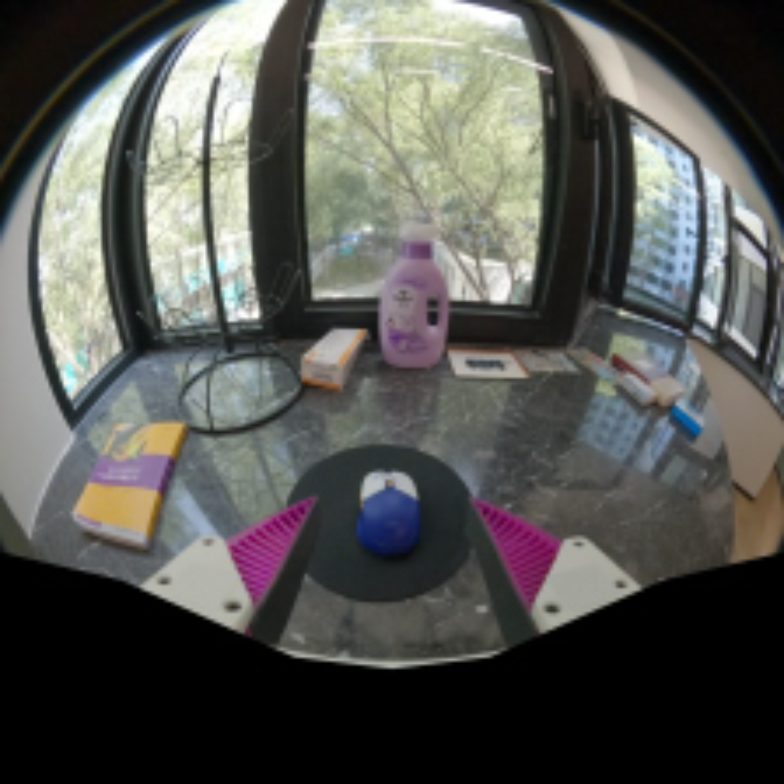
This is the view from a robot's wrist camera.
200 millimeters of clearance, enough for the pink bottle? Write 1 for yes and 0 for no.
1
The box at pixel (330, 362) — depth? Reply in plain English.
The distance between the lens and the box at pixel (330, 362) is 506 millimeters.
